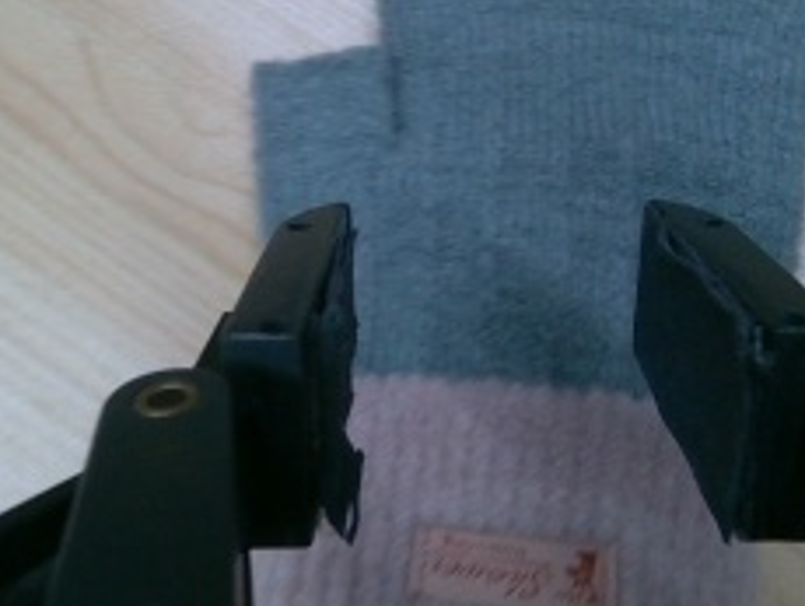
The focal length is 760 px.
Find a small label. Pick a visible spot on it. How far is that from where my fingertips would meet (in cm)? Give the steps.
Where the fingertips would meet: pixel (493, 254), depth ≈ 11.2 cm
Small label: pixel (540, 576), depth ≈ 11.6 cm
Ahead = object depth - fingertip depth = 11.6 - 11.2 = 0.4 cm
Right of the fingertips ≈ 0.8 cm
Down from the fingertips ≈ 5.0 cm
Total distance = sqrt(ahead^2 + right^2 + down^2) = sqrt(0.4^2 + 0.8^2 + 5.0^2) = 5.1 cm
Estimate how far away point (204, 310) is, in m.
0.151
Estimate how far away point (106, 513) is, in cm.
5.4
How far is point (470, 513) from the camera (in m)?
0.120
